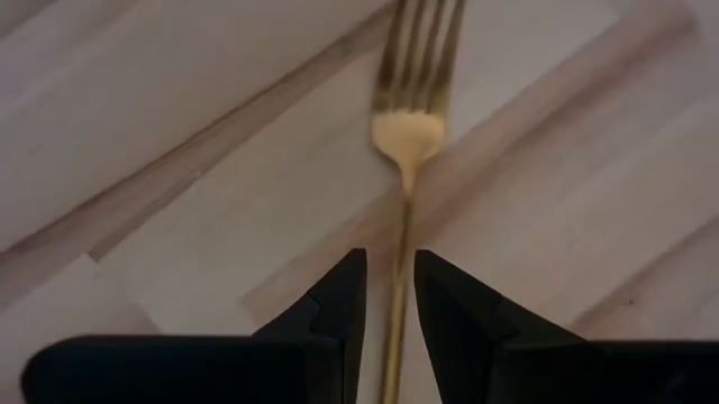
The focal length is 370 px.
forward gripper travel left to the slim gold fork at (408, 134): 0.032 m
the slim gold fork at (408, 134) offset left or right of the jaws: Right 0.006 m
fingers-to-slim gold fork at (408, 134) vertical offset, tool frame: Up 0.035 m
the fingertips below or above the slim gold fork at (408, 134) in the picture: Below
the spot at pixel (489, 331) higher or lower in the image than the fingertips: Lower
